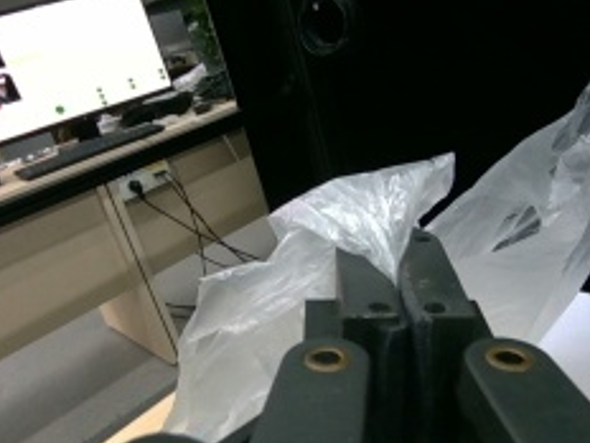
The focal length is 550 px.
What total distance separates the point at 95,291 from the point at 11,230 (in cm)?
30.8

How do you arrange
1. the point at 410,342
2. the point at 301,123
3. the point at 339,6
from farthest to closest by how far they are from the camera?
the point at 301,123 → the point at 339,6 → the point at 410,342

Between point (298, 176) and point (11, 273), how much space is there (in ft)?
2.766

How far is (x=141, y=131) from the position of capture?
1844 millimetres

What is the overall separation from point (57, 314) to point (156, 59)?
2.923 ft

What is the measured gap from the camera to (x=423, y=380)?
0.079 meters

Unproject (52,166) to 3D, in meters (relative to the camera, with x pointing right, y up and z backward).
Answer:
(-0.683, 0.154, -1.608)

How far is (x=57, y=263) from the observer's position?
165.0 cm

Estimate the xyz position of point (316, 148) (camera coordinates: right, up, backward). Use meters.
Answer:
(0.064, 0.206, -1.580)

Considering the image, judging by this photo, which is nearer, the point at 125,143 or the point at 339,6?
the point at 339,6

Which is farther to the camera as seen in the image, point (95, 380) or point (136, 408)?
point (95, 380)

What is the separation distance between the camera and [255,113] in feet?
4.974

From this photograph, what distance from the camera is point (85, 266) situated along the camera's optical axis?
1708mm

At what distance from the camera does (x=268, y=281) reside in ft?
0.567

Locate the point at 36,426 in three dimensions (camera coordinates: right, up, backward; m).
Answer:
(-0.843, -0.673, -1.852)

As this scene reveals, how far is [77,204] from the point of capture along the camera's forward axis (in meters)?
1.666

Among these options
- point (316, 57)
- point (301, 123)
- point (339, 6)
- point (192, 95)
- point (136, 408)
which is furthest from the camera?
point (192, 95)

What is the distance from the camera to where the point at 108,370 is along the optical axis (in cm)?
206.7

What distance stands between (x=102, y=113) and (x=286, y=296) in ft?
6.248

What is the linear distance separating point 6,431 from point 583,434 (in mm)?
2166

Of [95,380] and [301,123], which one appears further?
[95,380]

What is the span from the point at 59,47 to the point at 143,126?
1.131 ft

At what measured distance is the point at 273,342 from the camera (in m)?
0.168
